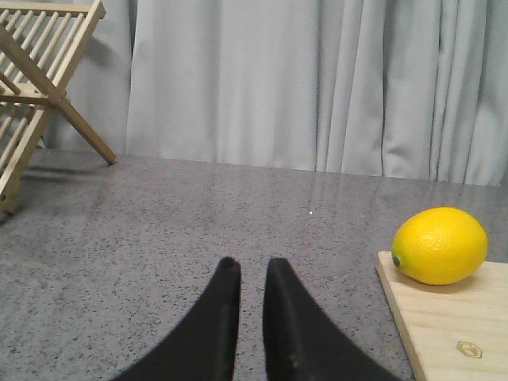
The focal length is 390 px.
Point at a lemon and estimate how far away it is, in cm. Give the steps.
Pixel: (440, 245)
Endpoints: (433, 208), (446, 284)
Span in pixels = sqrt((446 - 433)^2 + (284 - 208)^2) = 77 px
Actual span ≈ 6.7 cm
Distance from the camera = focal length * actual span / span in pixels = 390 * 6.7 / 77 = 33.9 cm
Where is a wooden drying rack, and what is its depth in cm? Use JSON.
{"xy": [40, 88], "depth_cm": 50.8}
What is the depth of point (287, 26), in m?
0.655
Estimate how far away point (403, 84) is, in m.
0.674
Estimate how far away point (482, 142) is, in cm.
69.1
